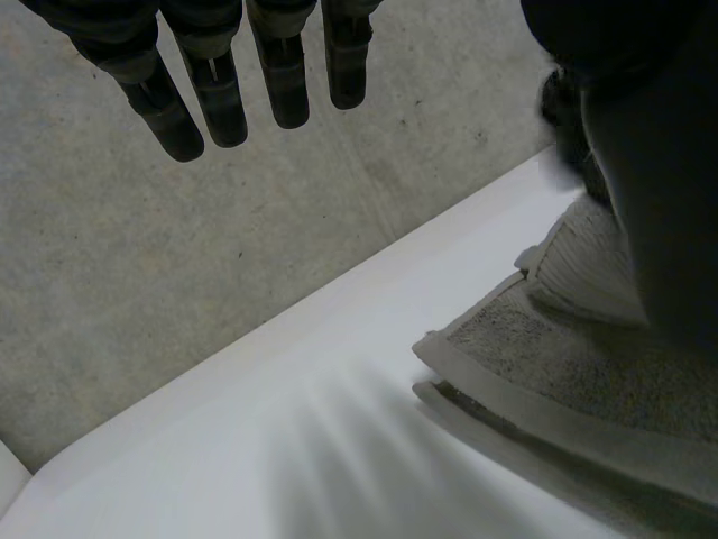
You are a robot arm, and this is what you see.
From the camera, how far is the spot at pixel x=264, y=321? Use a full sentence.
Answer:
The z-distance from the camera to the spot at pixel x=264, y=321 is 0.63 m.
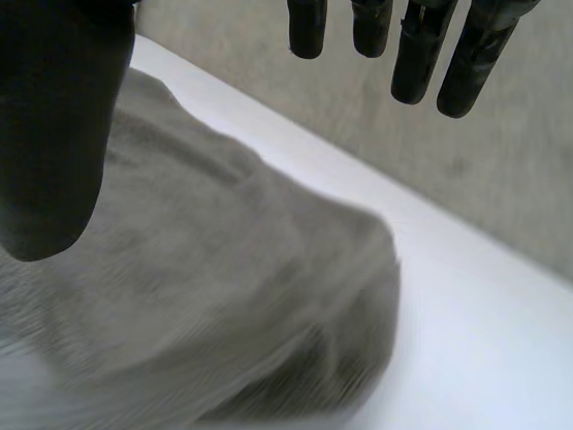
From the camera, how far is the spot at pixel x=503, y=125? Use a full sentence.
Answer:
The z-distance from the camera to the spot at pixel x=503, y=125 is 0.58 m.
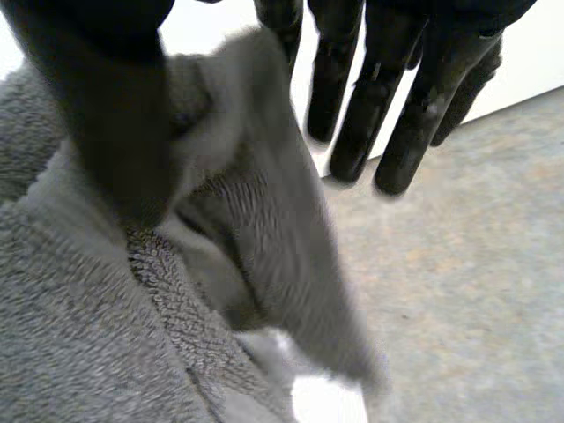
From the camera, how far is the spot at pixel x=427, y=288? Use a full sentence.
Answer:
The z-distance from the camera to the spot at pixel x=427, y=288 is 0.59 m.
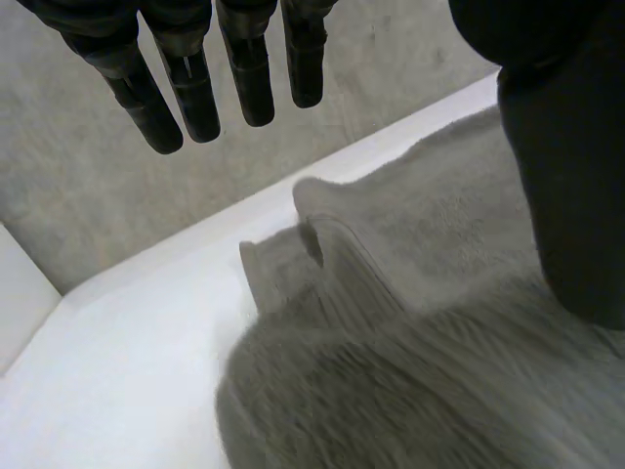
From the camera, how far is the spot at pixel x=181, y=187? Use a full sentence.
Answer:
The z-distance from the camera to the spot at pixel x=181, y=187 is 0.64 m.
